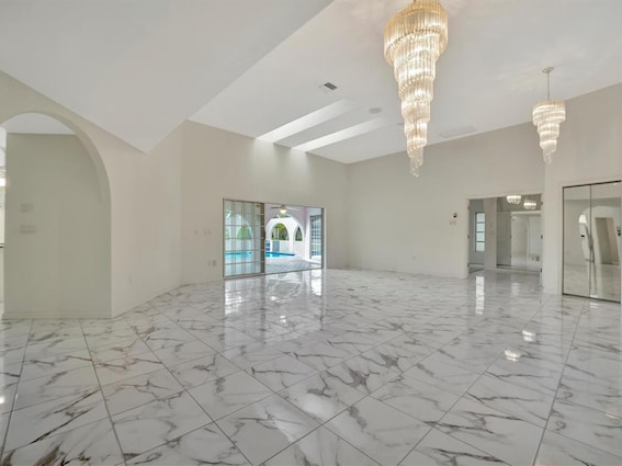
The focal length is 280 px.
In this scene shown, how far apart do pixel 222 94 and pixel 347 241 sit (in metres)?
6.66

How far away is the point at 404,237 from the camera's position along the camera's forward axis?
29.1ft

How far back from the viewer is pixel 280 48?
12.6 ft

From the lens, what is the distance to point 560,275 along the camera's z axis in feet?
18.6

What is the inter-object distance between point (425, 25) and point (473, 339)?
3.37 m

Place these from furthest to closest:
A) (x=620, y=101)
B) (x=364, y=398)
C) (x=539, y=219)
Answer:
(x=539, y=219), (x=620, y=101), (x=364, y=398)

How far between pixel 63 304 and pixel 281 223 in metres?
16.5

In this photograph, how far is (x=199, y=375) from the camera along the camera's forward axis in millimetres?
2353

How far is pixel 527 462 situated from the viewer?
4.82 ft

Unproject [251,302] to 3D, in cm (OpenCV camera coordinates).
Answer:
(-107, 124, 498)

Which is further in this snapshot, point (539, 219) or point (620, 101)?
point (539, 219)

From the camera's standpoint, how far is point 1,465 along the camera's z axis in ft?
4.68

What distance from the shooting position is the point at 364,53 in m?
3.99

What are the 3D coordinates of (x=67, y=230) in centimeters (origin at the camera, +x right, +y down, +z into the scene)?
(-348, -3, 394)

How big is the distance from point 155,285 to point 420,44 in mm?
5514

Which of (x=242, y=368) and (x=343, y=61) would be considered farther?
(x=343, y=61)

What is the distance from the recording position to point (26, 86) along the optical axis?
8.85 feet

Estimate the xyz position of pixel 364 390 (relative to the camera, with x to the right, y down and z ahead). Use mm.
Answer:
(410, 1211, 2139)

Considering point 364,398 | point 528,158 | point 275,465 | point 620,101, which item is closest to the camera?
point 275,465

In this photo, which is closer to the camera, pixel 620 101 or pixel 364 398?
pixel 364 398

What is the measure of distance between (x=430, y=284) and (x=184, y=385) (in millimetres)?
6009

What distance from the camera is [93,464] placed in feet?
4.70

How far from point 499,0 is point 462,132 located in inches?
176
